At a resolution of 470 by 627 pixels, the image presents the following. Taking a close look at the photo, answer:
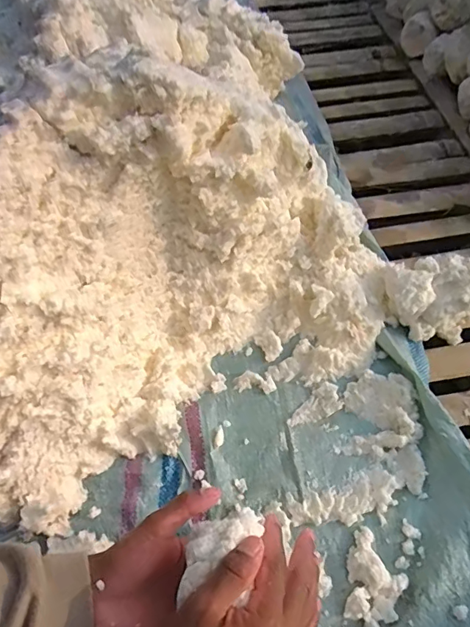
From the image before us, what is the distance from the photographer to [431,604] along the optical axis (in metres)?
0.421

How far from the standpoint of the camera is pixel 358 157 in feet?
2.877

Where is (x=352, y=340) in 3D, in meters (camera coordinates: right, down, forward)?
(0.149, 0.037, 0.602)

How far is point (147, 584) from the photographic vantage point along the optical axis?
0.372 meters

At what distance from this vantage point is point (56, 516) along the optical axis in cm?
51.2

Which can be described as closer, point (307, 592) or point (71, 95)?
point (307, 592)

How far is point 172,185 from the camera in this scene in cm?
52.8

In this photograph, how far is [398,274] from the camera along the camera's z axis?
0.609 m

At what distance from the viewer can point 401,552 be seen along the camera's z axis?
465 millimetres

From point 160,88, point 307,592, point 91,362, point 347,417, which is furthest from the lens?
point 347,417

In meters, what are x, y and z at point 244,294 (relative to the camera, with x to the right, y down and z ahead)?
(0.013, -0.021, 0.617)

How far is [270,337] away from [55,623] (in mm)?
386

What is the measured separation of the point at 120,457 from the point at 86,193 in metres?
0.294

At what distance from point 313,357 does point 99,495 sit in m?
0.302

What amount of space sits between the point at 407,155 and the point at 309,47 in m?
0.407

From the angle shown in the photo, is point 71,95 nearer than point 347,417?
Yes

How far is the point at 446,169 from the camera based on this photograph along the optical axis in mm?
829

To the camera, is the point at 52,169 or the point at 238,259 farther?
the point at 238,259

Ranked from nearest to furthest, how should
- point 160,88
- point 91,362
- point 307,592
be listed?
point 307,592 < point 160,88 < point 91,362

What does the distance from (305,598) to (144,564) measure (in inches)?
5.05

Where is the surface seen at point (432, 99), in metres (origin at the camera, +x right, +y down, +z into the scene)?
(0.382, -0.406, 0.953)

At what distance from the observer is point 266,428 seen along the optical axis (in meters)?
0.564

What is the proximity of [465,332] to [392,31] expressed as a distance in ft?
2.600
